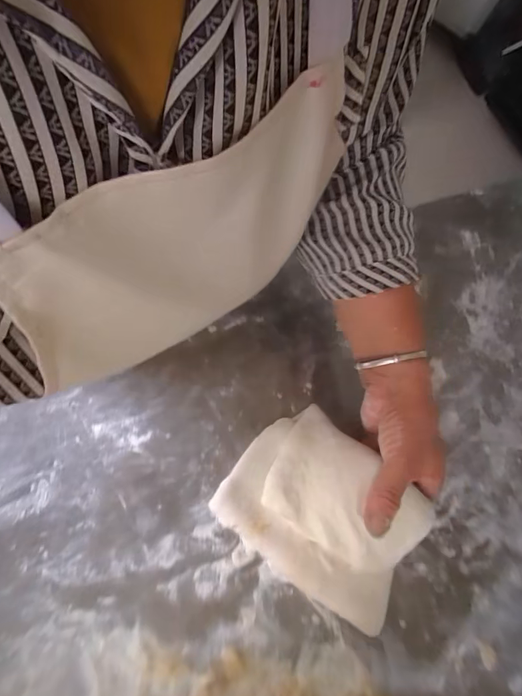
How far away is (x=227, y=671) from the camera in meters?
0.330

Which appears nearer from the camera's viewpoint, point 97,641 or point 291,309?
point 97,641

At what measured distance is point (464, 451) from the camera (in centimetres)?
45.6

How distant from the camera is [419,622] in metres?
0.374

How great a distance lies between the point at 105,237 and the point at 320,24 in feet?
0.460

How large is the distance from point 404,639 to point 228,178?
407 mm

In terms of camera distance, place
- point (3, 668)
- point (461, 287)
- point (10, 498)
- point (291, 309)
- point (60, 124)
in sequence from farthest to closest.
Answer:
point (461, 287)
point (291, 309)
point (10, 498)
point (3, 668)
point (60, 124)

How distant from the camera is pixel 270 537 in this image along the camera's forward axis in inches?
14.05

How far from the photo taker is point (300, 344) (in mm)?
469

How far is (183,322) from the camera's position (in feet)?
0.983

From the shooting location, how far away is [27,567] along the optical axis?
33.3 centimetres

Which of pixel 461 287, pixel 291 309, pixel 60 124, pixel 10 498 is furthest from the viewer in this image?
pixel 461 287

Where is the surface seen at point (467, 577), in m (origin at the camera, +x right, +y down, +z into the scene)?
(0.200, 0.223, 0.400)

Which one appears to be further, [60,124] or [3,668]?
[3,668]

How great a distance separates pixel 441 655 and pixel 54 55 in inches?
19.18

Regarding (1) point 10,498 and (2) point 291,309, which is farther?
(2) point 291,309

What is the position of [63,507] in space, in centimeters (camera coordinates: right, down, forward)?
(-17.1, 13.8, 35.6)

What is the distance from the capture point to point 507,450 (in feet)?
1.539

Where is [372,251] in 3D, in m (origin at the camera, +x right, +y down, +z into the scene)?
(0.095, -0.082, 0.353)

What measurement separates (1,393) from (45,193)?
11.5 centimetres

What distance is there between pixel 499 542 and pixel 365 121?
41.4 cm

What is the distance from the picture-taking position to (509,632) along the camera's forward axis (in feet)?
1.262

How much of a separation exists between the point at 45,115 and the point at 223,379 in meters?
0.309
